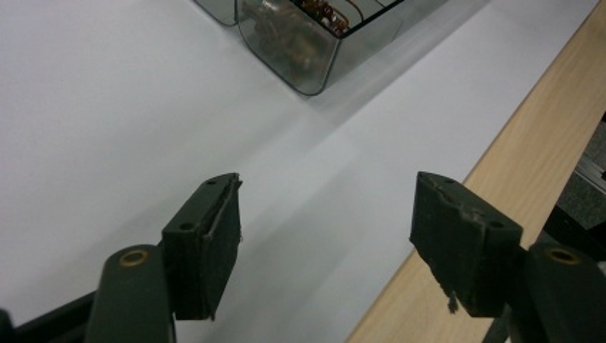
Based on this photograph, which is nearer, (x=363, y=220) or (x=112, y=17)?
(x=363, y=220)

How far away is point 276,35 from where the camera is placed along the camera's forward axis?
0.14m

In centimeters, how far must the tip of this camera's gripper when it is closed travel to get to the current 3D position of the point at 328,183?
2.8

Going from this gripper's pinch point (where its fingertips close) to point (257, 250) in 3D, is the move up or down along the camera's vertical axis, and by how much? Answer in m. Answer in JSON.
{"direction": "down", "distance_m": 0.025}

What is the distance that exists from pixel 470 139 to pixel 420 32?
8.5 centimetres

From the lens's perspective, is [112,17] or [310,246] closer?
[310,246]

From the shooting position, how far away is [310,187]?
0.453 ft

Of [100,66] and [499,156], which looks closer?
[100,66]

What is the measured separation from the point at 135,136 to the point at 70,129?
0.085 feet

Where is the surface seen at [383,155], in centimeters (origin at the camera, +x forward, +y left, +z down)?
(15.3, -4.1, -0.8)

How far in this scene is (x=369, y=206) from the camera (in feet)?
0.46

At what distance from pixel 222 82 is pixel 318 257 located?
0.10 m

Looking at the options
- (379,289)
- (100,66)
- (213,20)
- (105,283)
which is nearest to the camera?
(105,283)

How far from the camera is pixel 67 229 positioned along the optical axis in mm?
112

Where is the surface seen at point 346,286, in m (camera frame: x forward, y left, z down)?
(0.121, -0.018, 0.045)

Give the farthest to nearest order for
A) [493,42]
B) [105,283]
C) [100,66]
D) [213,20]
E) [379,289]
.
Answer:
[493,42] → [213,20] → [100,66] → [379,289] → [105,283]

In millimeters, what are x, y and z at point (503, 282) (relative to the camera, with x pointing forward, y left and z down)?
(70, -46, 25)

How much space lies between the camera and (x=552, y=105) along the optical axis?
222 mm

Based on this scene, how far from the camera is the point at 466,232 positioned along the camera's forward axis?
2.89 inches

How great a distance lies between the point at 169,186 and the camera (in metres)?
0.13

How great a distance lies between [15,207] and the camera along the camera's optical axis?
112 millimetres

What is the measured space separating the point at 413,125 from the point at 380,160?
0.107 feet

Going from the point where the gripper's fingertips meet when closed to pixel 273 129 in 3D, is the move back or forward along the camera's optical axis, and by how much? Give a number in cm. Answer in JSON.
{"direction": "forward", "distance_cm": 3.6}

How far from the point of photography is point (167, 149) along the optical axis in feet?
0.44

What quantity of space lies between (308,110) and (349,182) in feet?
0.14

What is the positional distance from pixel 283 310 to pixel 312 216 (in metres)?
0.04

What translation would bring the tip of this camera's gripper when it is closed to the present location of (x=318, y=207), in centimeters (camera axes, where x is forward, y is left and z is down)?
(2.2, 0.4, 0.9)
